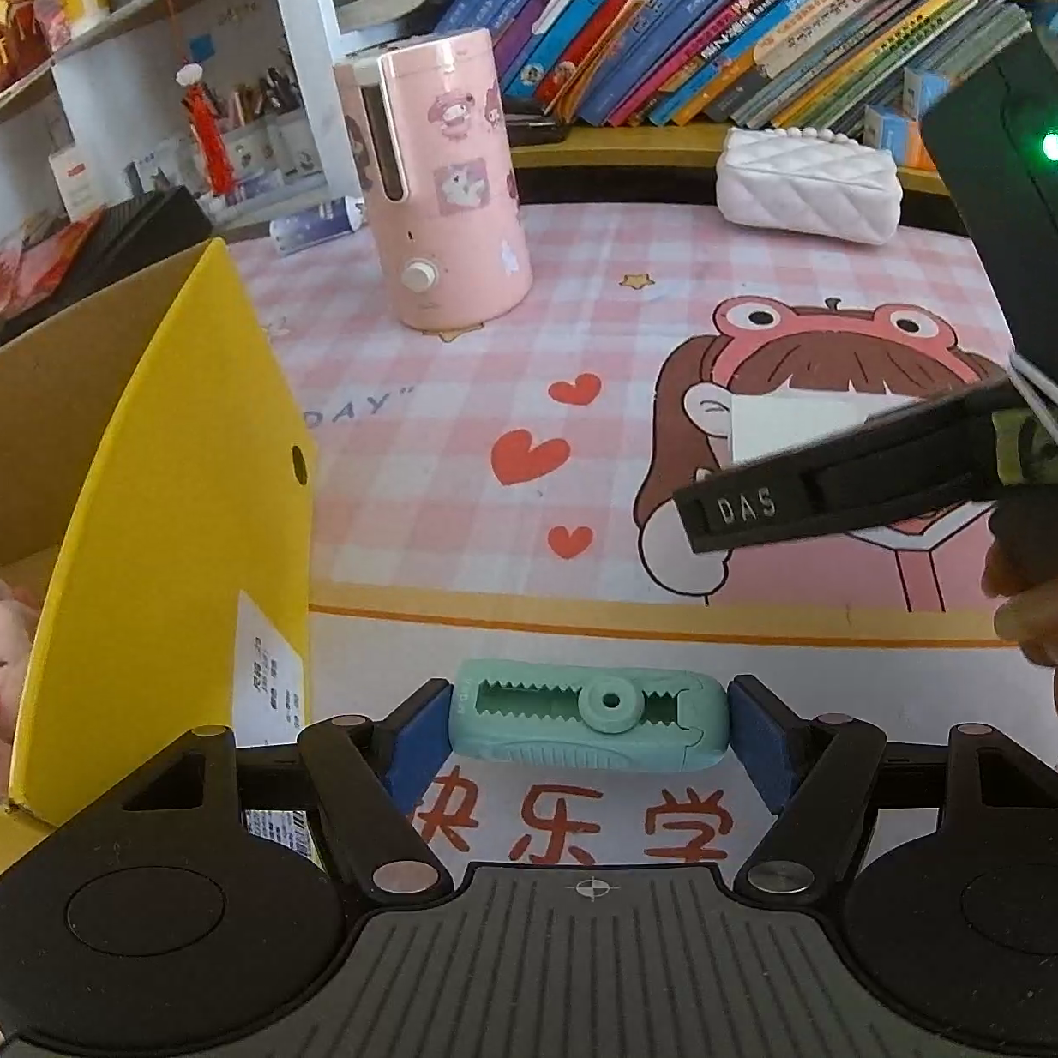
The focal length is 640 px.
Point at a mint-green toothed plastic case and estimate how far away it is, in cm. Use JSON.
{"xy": [619, 719], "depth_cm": 12.6}
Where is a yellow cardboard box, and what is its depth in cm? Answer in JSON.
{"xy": [123, 459], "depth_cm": 11.8}
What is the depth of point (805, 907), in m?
0.055
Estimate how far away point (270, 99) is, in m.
0.540
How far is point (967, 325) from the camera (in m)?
0.314
